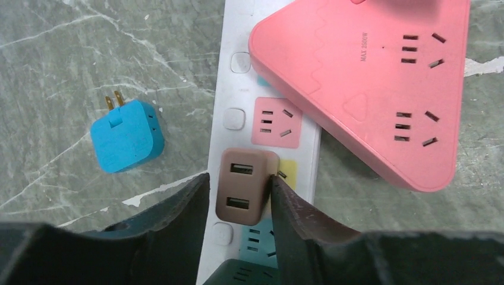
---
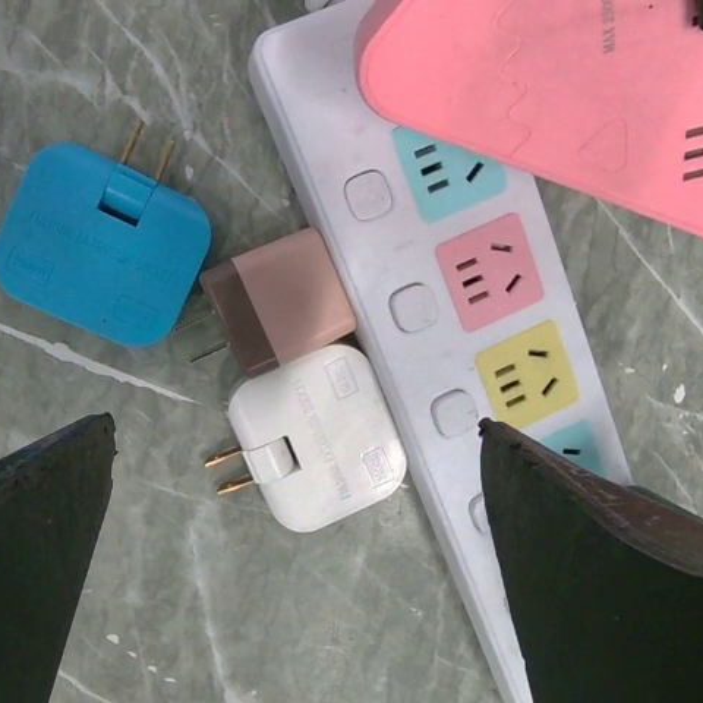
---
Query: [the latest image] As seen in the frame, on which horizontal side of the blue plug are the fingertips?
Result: right
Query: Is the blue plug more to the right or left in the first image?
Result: left
